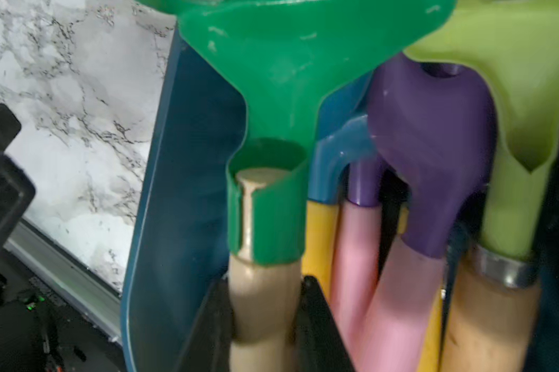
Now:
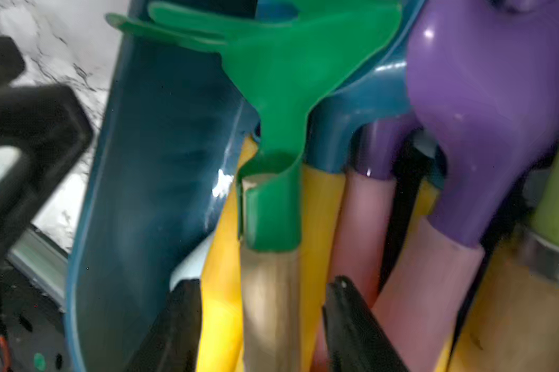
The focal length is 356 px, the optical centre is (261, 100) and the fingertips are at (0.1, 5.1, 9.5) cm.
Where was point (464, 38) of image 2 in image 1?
[409, 97]
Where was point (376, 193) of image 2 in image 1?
[365, 219]
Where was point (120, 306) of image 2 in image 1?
[164, 331]
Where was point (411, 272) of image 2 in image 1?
[389, 282]
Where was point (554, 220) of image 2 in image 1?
[492, 233]
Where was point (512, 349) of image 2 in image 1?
[477, 345]
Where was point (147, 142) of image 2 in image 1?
[180, 181]
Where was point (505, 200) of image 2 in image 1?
[456, 221]
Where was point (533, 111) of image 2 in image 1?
[466, 152]
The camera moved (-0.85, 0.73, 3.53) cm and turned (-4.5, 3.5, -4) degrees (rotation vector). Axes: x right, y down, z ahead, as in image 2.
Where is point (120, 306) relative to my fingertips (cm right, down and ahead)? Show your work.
Match in image 1: (164, 331)
Lens distortion: small, but non-square pixels can throw off triangulation
Depth by eye ≈ 14.2 cm
Right of the camera ≈ -5.6 cm
Down from the camera ≈ 7.7 cm
Offset = (right, down, depth) − fingertips = (-5.6, 7.7, 14.2) − (0.1, 5.1, 9.5) = (-5.7, 2.6, 4.7) cm
If I closed now, would that point be between the fingertips? no
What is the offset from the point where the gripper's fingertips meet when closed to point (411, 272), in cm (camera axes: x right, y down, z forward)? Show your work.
Match in image 1: (389, 282)
Lens distortion: small
Without the rotation = (389, 282) rotated by (4.5, -3.5, 4) degrees = (350, 252)
Shift in x = 350 − 411 = -61 px
Pixels from centre = 350 − 261 = 89 px
Depth = (focal length × move right − pixels from centre × move ahead) / shift = (356 × (-0.85) − 89 × 3.53) / (-61) = (-302.6 − 314.17) / (-61) = -616.77 / (-61) = 10.1 cm
Right of the camera ≈ 4.3 cm
Down from the camera ≈ 4.6 cm
Offset = (right, down, depth) − fingertips = (4.3, 4.6, 10.1) − (0.1, 5.1, 9.5) = (4.2, -0.5, 0.6) cm
If I closed now, would that point be between the fingertips? maybe
